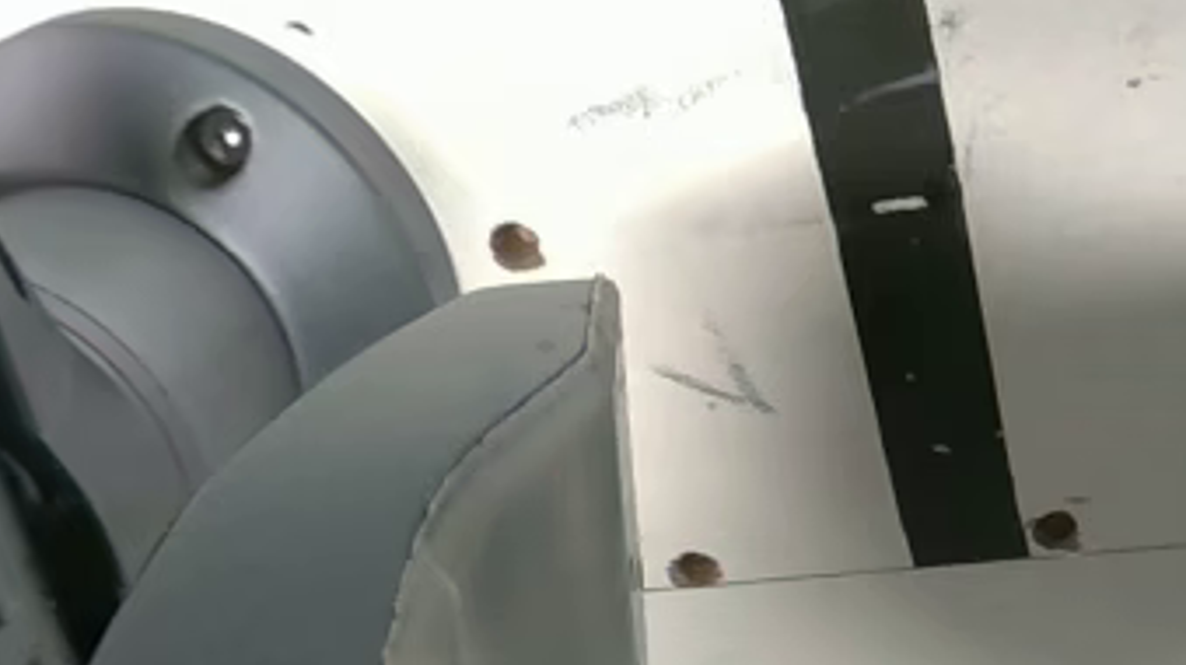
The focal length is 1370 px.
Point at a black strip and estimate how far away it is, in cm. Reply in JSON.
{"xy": [862, 110], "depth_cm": 20.3}
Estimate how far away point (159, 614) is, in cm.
8.4
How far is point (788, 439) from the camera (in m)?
0.235
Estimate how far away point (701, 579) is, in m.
0.256
